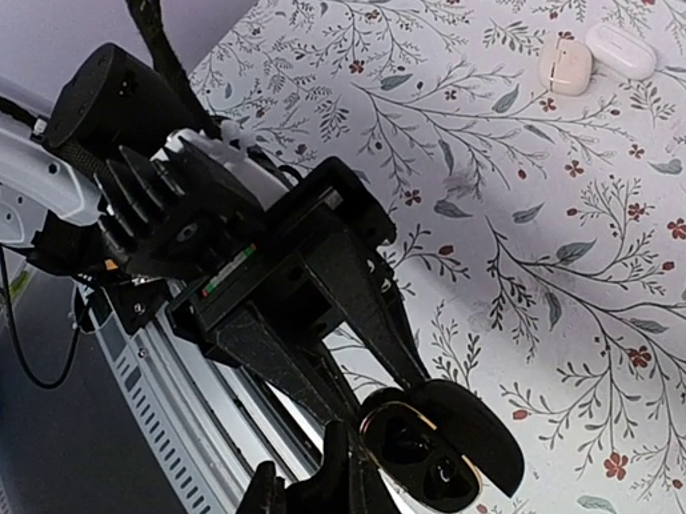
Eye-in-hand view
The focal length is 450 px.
Q1. Given point <75, 333> and point <638, 13>, return the one farther from the camera. Return JSON.
A1. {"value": "point <75, 333>"}

Q2. How much further from the camera does point <89, 5> appear to be than point <362, 173>, in centimeters? Return JSON.
A2. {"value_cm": 7.3}

Q3. How much further away from here is point <36, 450> than point <390, 155>, in centimeters? Return JSON.
A3. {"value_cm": 8.2}

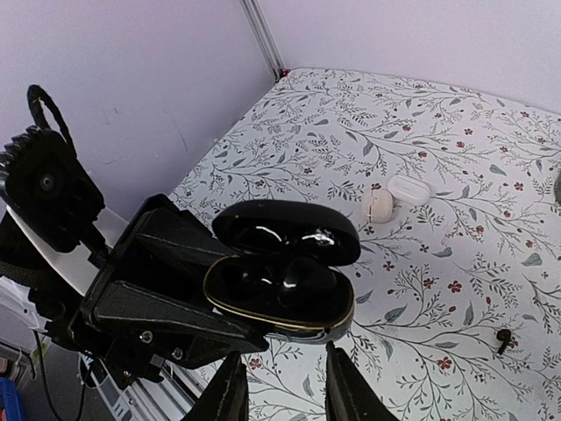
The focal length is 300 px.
Q4. Given point <321, 288> and point <148, 62>, return the one farther from the camera. Return JSON.
A4. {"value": "point <148, 62>"}

Q5. How much further from the camera does point <421, 118> appear to be than point <479, 335>, in centimeters? Return JSON.
A5. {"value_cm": 23.4}

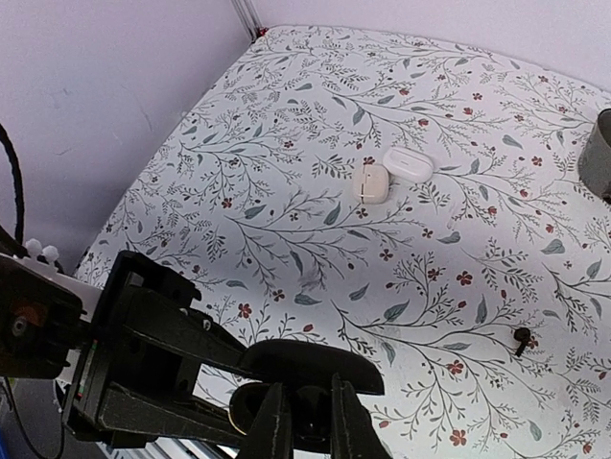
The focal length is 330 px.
Q6. Given point <57, 389> and point <476, 345>, return the one farther from the camera. Return JSON.
A6. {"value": "point <57, 389>"}

Q7. How much further from the camera does point <181, 68> appear to be than point <253, 374>, in centimeters? Return JSON.
A7. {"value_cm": 51.2}

